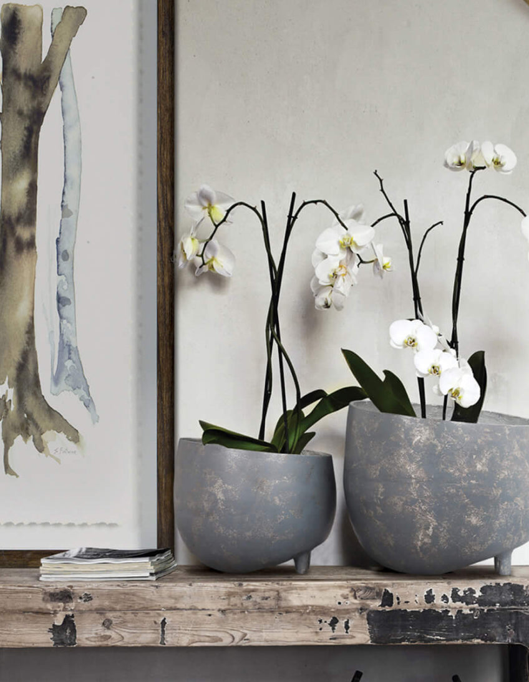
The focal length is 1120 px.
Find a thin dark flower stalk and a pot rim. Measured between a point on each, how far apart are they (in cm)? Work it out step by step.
Thin dark flower stalk: at (277, 330), depth ~ 223.7 cm
Pot rim: at (257, 452), depth ~ 209.3 cm
Difference across the image ~ 23.3 cm
Depth difference = 223.7 - 209.3 = 14.4 cm
Distance = sqrt(difference across the image**2 + depth difference**2) = sqrt(23.3**2 + 14.4**2) = 27.4 cm
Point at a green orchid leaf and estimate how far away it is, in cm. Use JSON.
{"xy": [233, 439], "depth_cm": 213.8}
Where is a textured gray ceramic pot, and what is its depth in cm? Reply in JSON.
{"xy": [252, 505], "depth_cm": 207.2}
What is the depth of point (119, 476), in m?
2.333
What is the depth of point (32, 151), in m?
2.396
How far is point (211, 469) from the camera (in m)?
2.095
